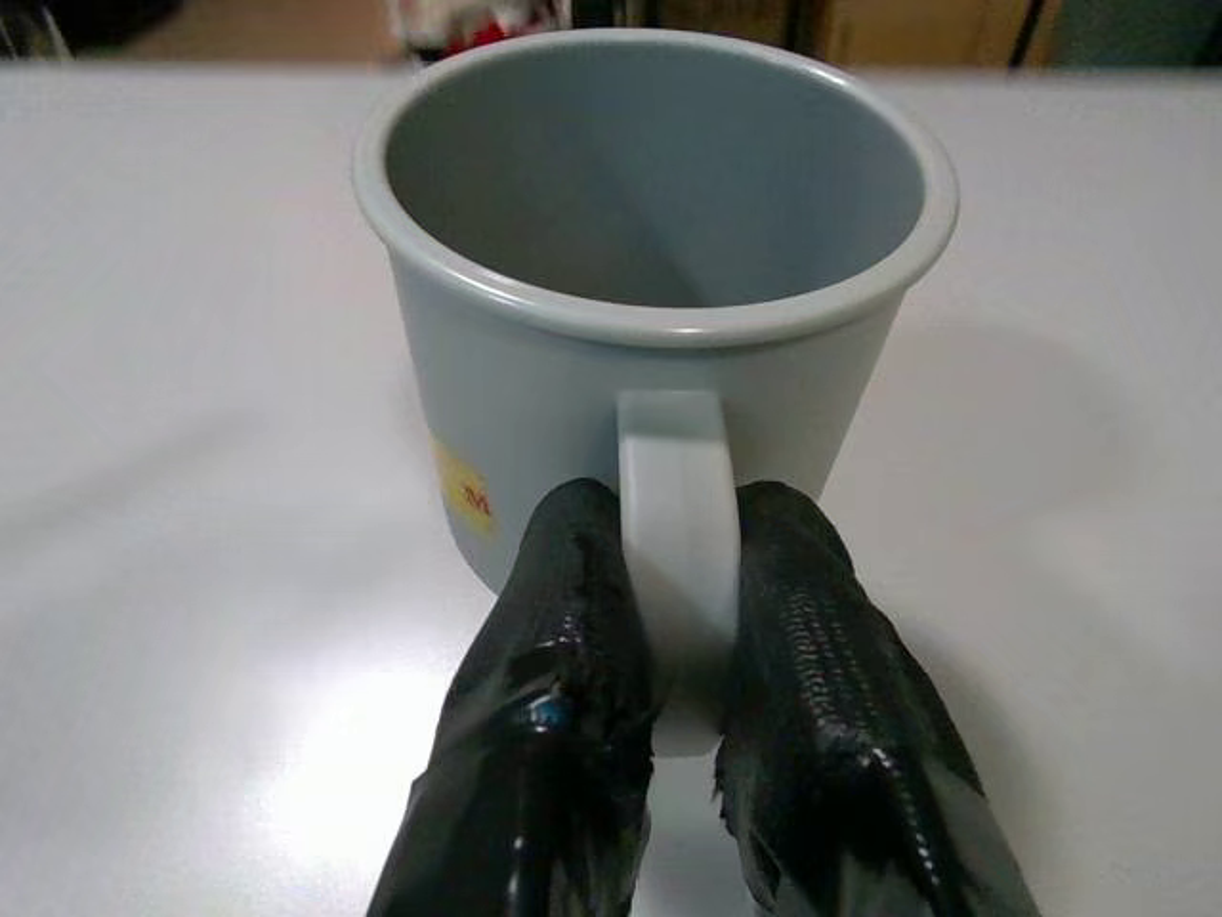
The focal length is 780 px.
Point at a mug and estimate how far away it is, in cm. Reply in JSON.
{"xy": [659, 237], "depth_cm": 16.2}
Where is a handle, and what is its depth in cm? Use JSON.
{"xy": [676, 476], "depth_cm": 8.0}
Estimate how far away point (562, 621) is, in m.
0.063
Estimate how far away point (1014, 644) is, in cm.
16.9
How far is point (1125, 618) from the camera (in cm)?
17.2
